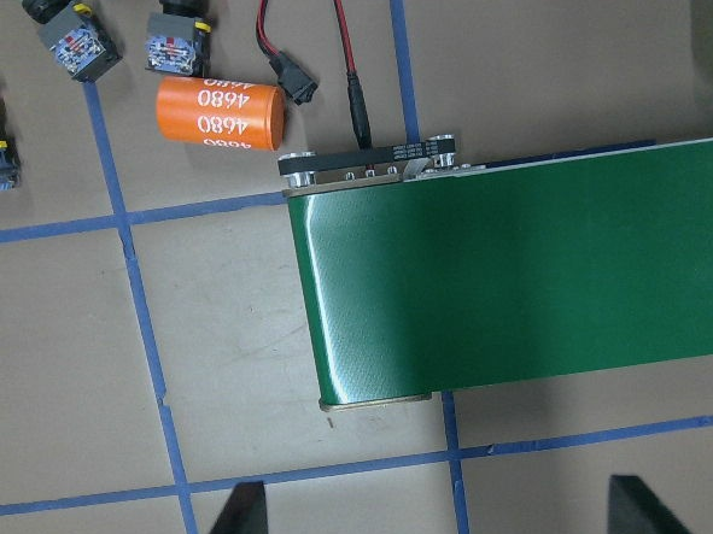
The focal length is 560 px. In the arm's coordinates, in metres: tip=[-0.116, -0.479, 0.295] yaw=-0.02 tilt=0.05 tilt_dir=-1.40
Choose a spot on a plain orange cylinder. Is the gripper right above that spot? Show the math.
Plain orange cylinder: pixel (210, 112)
Spot straight below the gripper: (406, 320)
Gap right in the picture: about -0.133 m
Gap up in the picture: about 0.144 m
Picture right, in the arm's axes = (cos(yaw), sin(yaw)) = (cos(-0.02), sin(-0.02)) = (1.000, -0.020)
Picture up, in the arm's axes = (-sin(yaw), cos(yaw)) = (0.020, 1.000)
Move = gap right * picture right + gap up * picture up = -0.133 * (1.000, -0.020) + 0.144 * (0.020, 1.000) = (-0.130, 0.147) m
New position = tip + move = (-0.116, -0.479) + (-0.130, 0.147) = (-0.246, -0.332) m
Length of the move = sqrt((-0.130)^2 + 0.147^2) = 0.196 m
Lined up (within 0.02 m)? 0.196 >= 0.02, so no
